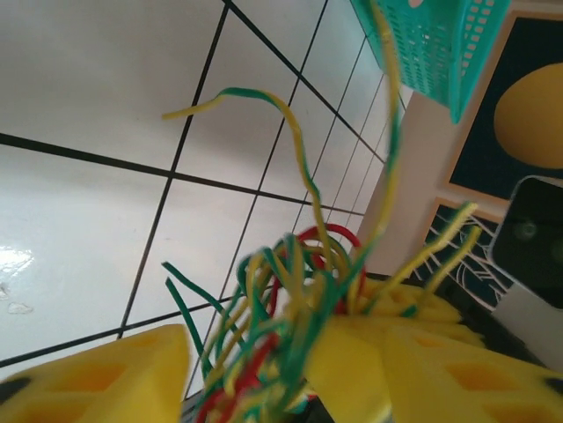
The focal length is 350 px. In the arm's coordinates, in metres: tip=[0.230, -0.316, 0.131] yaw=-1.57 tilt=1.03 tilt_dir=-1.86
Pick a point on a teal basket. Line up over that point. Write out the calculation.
Teal basket: at (444, 37)
Spot straight below the gripper: (38, 197)
Offset right in the picture: about 0.242 m
Offset up in the picture: about 0.023 m
Picture right, in the arm's axes = (cos(yaw), sin(yaw)) = (cos(-1.57), sin(-1.57)) = (0.001, -1.000)
Picture up, in the arm's axes = (-sin(yaw), cos(yaw)) = (1.000, 0.001)
Move = offset right * picture right + offset up * picture up = 0.242 * (0.001, -1.000) + 0.023 * (1.000, 0.001) = (0.023, -0.242) m
New position = tip + move = (0.230, -0.316) + (0.023, -0.242) = (0.253, -0.558) m
Length of the move = sqrt(0.023^2 + (-0.242)^2) = 0.243 m
Lined up already (within 0.02 m)? 0.243 >= 0.02, so no
